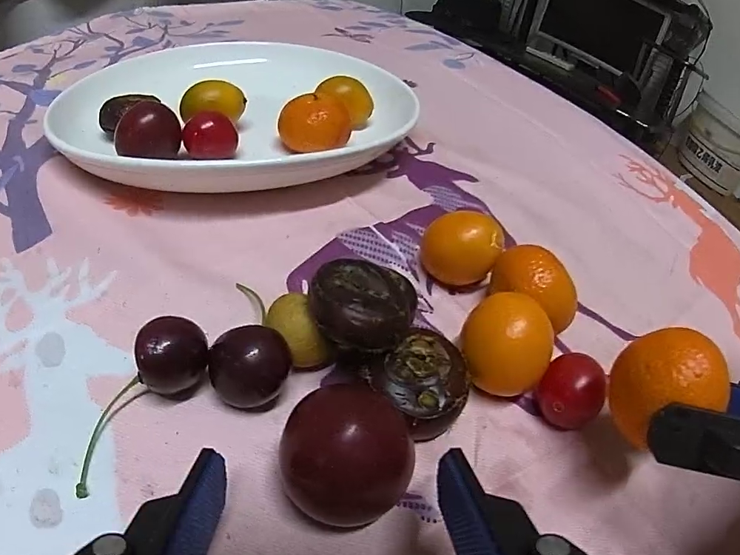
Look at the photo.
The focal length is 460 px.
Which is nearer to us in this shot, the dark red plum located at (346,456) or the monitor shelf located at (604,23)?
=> dark red plum
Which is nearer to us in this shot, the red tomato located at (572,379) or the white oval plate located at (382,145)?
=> red tomato
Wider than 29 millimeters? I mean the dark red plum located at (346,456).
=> yes
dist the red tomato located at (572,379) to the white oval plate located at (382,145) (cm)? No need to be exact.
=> 15
